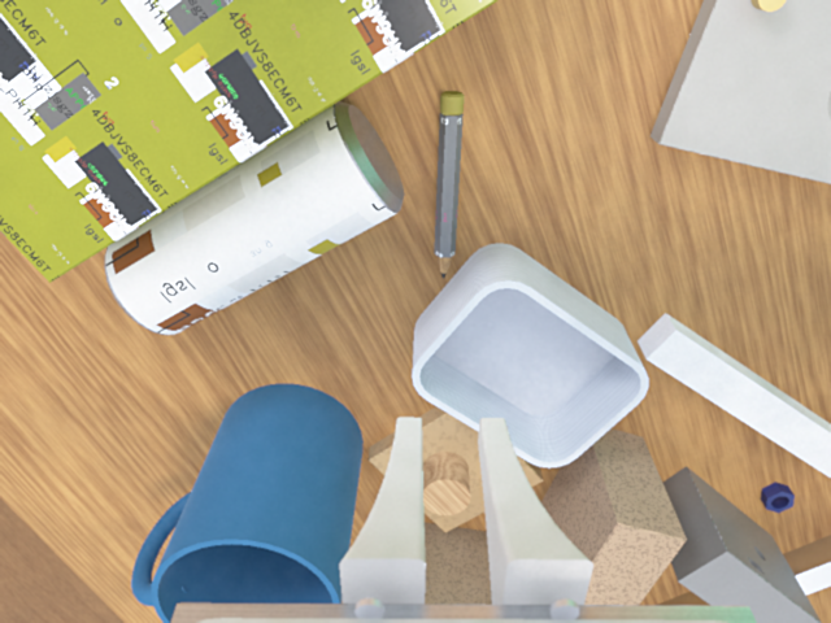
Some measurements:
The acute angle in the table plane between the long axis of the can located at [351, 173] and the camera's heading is 57 deg.
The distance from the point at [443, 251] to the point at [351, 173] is 0.078 metres.
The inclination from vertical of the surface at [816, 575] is 89 deg.
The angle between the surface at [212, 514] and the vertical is 0 deg.
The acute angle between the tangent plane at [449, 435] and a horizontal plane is 0 deg.
